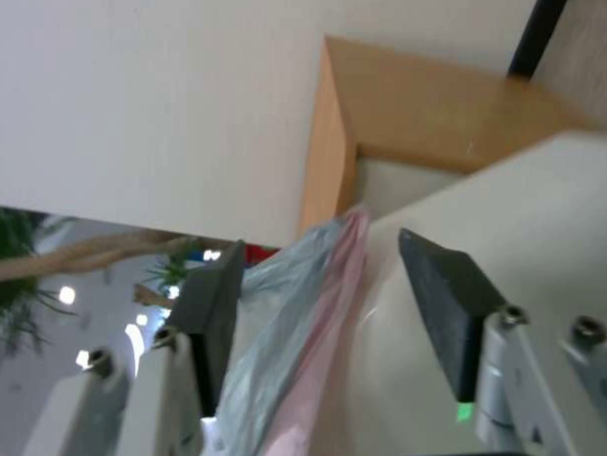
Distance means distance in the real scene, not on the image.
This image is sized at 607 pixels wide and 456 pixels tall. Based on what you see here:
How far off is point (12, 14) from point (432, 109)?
0.757m

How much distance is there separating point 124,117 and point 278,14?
0.370 metres

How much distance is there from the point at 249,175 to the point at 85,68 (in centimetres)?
36.7

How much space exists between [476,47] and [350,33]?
25.4cm

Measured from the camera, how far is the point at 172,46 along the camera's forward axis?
2.068 ft

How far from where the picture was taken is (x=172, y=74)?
0.654 metres

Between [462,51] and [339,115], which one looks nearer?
[339,115]

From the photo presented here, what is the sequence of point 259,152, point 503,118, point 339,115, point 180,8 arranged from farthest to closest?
point 259,152 → point 180,8 → point 503,118 → point 339,115

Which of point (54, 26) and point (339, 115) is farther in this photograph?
point (54, 26)

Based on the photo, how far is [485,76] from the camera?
616 mm

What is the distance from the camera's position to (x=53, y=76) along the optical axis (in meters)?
0.645

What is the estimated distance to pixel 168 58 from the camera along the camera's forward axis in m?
0.640

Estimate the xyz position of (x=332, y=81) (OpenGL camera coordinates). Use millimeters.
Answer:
(40, 154, -458)

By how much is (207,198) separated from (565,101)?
0.749 metres

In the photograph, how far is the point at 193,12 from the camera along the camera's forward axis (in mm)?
605

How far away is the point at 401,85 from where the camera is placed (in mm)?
490

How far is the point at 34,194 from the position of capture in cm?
76.6

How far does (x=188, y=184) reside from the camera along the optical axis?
77.0 cm

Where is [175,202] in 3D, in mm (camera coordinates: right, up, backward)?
(-315, 46, -792)

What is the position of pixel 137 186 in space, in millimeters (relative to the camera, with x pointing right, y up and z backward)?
(-396, 74, -768)

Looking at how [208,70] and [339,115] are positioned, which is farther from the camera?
[208,70]

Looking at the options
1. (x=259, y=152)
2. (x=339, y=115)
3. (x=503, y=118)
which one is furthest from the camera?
(x=259, y=152)

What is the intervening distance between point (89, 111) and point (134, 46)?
15.6 centimetres
